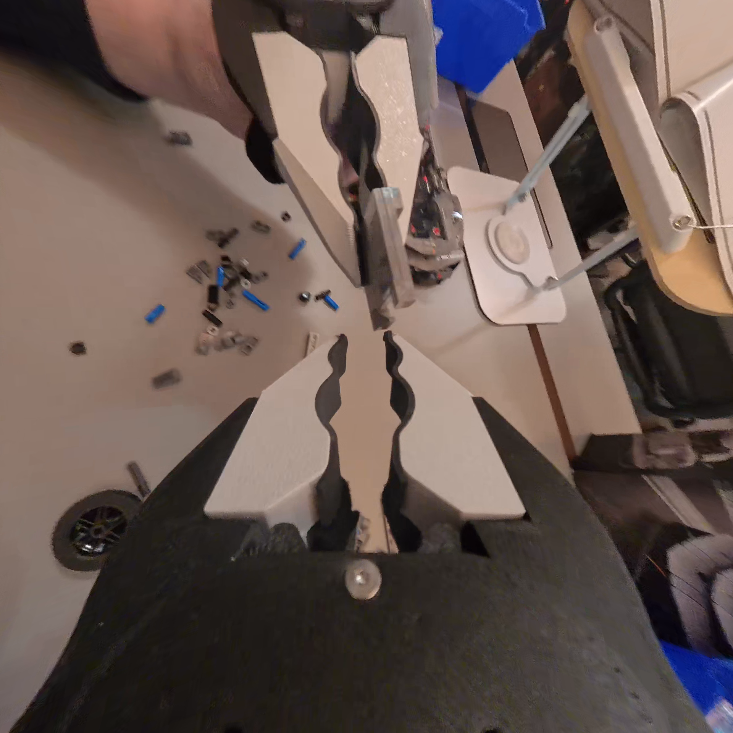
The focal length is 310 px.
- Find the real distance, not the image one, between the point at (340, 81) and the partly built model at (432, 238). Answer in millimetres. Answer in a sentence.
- It's about 181 mm.
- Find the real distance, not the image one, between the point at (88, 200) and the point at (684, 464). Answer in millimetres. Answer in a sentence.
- It's about 558 mm.
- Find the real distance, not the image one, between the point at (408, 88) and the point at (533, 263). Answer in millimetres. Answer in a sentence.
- It's about 371 mm.
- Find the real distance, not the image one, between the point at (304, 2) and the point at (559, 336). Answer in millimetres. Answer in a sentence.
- It's about 438 mm.
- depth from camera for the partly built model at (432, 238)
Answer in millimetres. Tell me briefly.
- Depth: 312 mm.
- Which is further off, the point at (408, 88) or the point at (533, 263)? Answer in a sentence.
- The point at (533, 263) sits farther back.
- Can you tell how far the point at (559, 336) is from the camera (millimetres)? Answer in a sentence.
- It's about 430 mm away.
